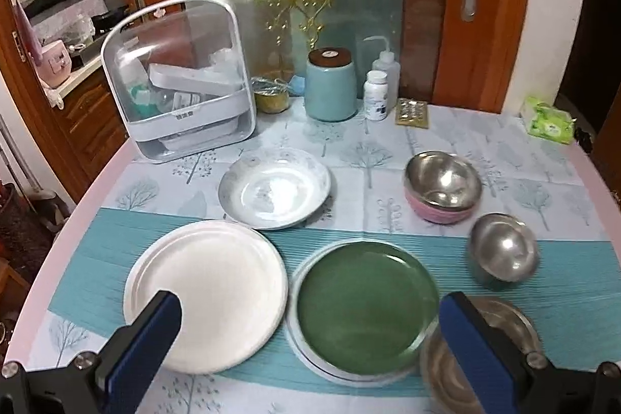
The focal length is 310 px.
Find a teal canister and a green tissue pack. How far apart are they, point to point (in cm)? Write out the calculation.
Teal canister: at (331, 84), depth ≈ 57.8 cm
Green tissue pack: at (549, 120), depth ≈ 57.0 cm
Gap across the image ≈ 54.1 cm
Depth gap = 57.8 − 57.0 = 0.8 cm
Total distance = √(gap across the image² + depth gap²) = √(54.1² + 0.8²) = 54.1 cm
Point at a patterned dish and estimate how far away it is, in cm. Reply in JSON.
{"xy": [276, 189], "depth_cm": 51.6}
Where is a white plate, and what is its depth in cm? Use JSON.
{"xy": [207, 296], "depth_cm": 38.8}
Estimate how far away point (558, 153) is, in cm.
55.4
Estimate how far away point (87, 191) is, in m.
0.549
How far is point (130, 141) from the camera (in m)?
0.659
